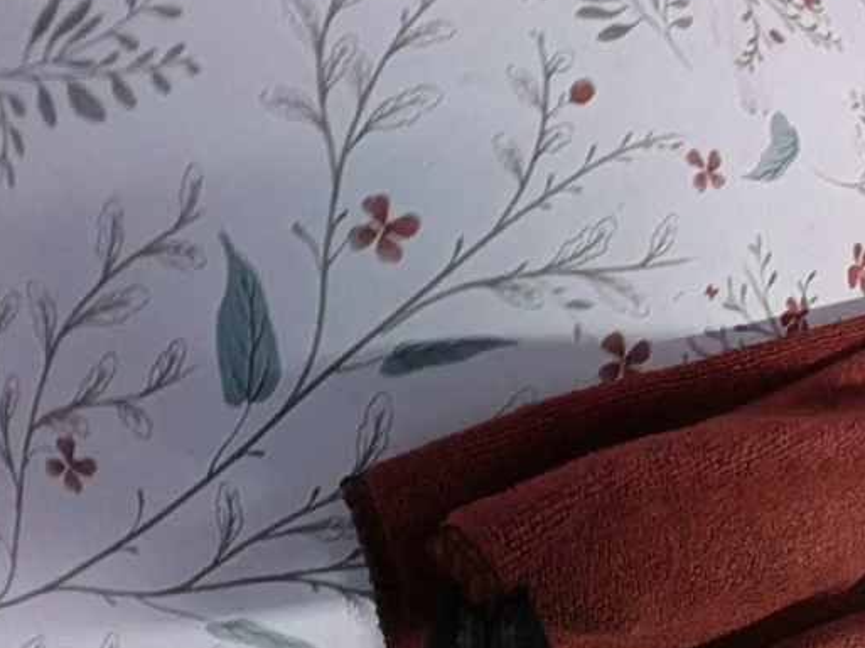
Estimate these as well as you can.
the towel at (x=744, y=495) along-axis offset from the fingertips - 2.6 cm.
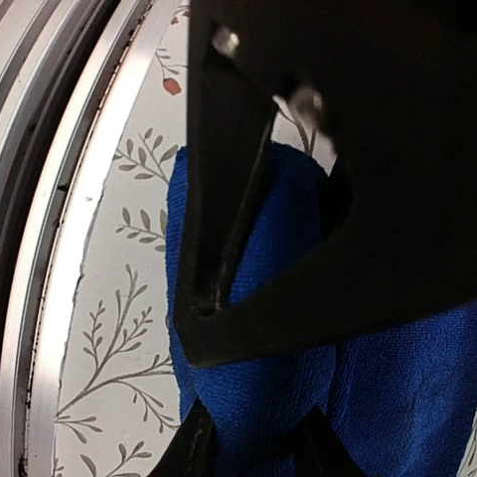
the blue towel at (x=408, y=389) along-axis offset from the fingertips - 1.9 cm.
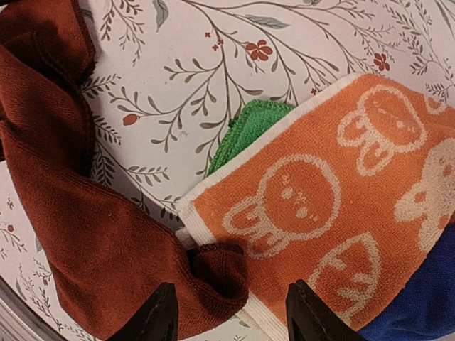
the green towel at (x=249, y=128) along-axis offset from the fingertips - 6.9 cm.
